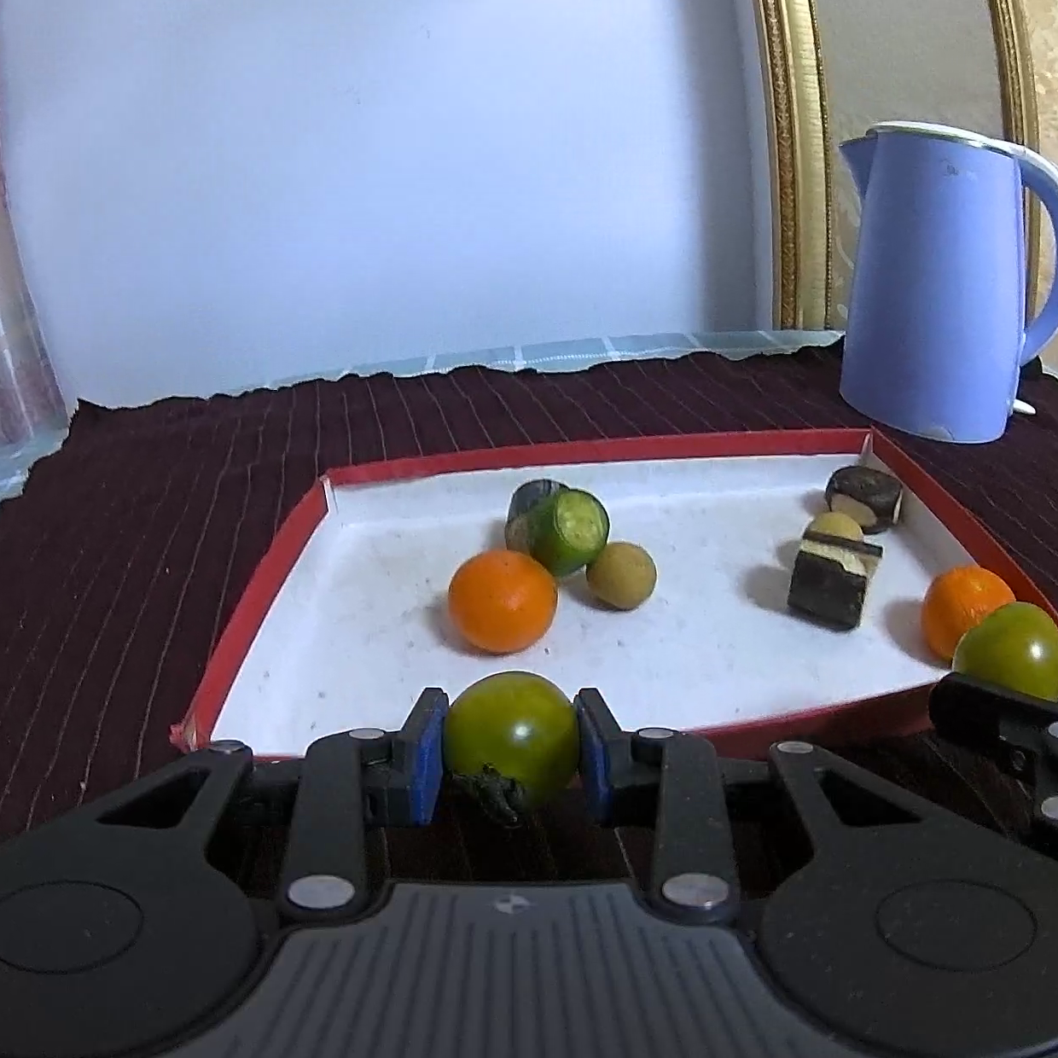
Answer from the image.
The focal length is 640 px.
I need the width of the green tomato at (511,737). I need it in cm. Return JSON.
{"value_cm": 3.1}
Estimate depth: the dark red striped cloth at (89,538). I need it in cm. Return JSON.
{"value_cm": 38.5}
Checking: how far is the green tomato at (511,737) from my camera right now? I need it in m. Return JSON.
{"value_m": 0.130}
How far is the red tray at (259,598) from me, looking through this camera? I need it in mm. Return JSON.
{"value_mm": 258}
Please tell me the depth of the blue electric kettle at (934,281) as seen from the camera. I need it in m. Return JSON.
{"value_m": 0.349}
